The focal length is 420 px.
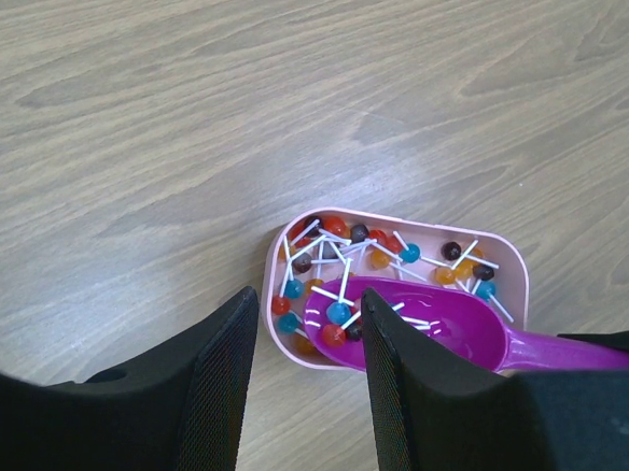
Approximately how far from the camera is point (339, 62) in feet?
1.063

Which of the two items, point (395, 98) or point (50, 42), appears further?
point (395, 98)

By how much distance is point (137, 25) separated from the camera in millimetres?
287

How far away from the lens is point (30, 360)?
25.5 centimetres

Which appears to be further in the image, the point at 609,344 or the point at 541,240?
the point at 541,240

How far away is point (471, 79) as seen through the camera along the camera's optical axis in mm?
355

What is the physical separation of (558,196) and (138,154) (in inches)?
13.64

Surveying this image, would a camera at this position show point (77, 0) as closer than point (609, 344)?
No

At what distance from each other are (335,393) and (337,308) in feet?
0.257

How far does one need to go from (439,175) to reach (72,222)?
0.267 m

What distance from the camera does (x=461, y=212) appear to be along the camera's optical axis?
1.125 ft

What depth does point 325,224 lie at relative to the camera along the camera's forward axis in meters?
0.290

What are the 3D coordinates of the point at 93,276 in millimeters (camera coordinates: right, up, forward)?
(-140, -26, 268)

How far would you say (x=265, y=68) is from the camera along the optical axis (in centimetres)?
30.8

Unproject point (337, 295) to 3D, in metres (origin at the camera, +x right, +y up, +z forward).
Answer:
(0.015, -0.039, 0.271)

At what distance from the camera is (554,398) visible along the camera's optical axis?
32mm

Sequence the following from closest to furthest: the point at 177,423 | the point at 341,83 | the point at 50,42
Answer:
1. the point at 177,423
2. the point at 50,42
3. the point at 341,83

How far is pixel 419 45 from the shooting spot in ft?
1.128

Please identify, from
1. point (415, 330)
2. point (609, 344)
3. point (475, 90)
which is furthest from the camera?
point (475, 90)

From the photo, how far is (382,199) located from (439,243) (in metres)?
0.056

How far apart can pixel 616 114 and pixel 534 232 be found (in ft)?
0.510

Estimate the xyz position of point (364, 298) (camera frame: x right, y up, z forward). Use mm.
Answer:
(16, -20, 131)

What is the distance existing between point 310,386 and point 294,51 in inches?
9.68
